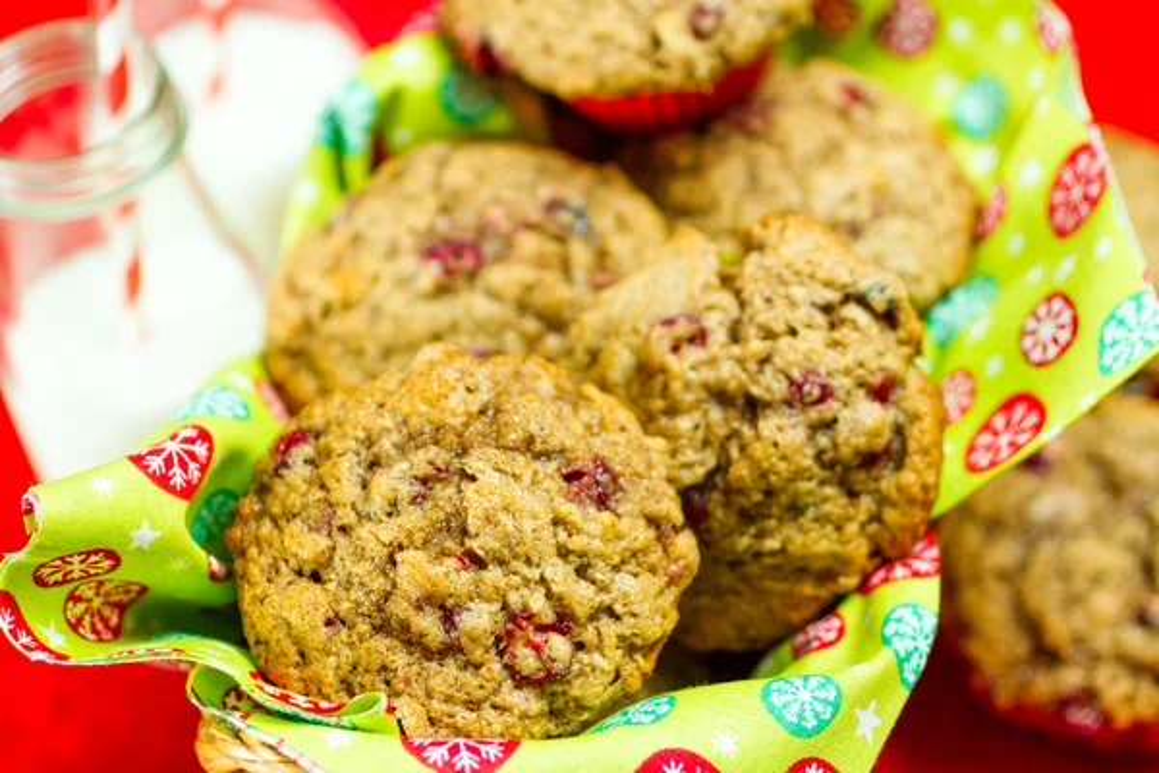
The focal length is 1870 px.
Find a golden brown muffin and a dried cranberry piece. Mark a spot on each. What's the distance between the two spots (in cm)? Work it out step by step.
Golden brown muffin: pixel (462, 547), depth: about 30.7 cm
Dried cranberry piece: pixel (537, 648), depth: about 30.3 cm
Difference across the image: about 2.0 cm
Depth difference = 30.7 - 30.3 = 0.4 cm
Total distance = sqrt(difference across the image^2 + depth difference^2) = sqrt(2.0^2 + 0.4^2) = 2.0 cm
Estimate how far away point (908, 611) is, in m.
0.331
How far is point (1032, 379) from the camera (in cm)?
35.1
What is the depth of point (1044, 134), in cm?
38.1
